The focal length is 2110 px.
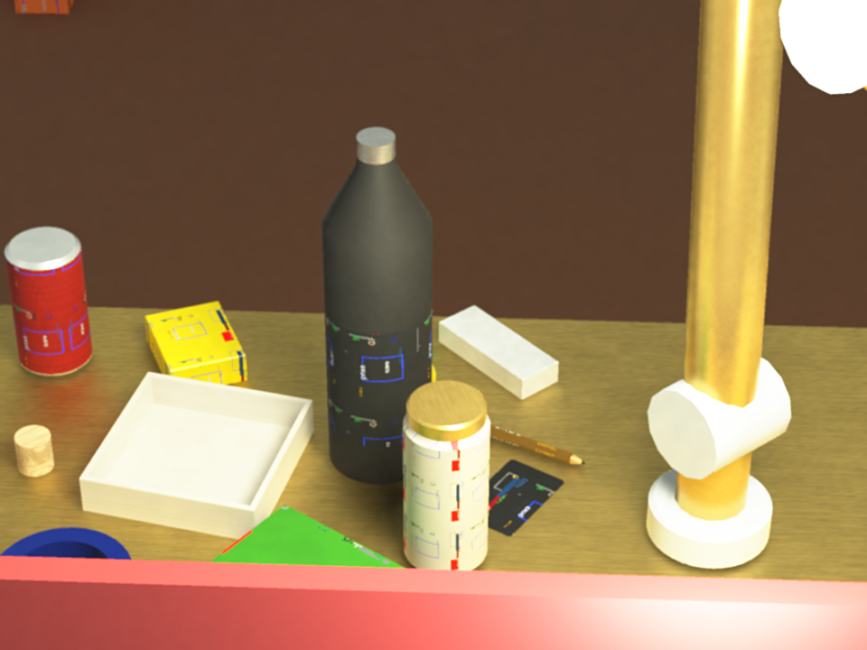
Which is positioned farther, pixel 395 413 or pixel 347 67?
pixel 347 67

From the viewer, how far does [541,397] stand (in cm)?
187.4

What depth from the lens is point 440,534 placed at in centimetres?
164.9

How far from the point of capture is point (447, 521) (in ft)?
5.382

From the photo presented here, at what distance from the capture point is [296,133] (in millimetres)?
4107

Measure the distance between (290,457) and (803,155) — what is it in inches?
96.61

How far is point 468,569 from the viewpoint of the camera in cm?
167.6

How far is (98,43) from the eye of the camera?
4408 millimetres

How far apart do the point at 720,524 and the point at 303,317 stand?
1.593 ft

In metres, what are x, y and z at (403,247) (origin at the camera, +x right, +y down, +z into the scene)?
(-0.024, -0.060, 1.645)

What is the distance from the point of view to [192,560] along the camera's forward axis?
66.79 inches

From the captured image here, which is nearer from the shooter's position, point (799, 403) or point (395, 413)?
point (395, 413)

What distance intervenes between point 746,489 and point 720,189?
11.31 inches

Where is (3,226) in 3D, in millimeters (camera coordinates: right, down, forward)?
(-780, -179, 3830)

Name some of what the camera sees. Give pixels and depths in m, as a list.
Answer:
- box (197,345): 1.889 m
- cylinder (33,450): 1.765 m

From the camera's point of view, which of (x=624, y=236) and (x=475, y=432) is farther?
(x=624, y=236)

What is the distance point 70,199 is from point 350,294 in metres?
2.327

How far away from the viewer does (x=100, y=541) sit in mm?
1642
